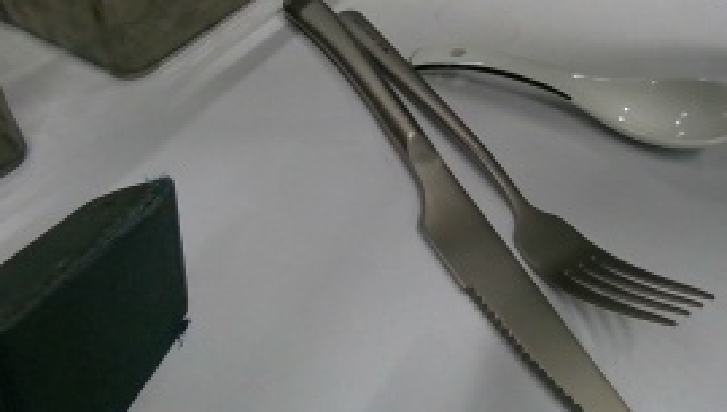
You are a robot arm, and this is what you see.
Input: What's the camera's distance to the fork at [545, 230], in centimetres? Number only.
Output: 18.9
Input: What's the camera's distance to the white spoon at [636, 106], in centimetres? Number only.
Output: 22.4
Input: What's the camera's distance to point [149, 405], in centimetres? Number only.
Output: 15.3
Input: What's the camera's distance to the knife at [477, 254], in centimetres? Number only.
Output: 18.2
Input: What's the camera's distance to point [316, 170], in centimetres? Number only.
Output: 20.5
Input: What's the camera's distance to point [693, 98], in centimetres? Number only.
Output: 22.1
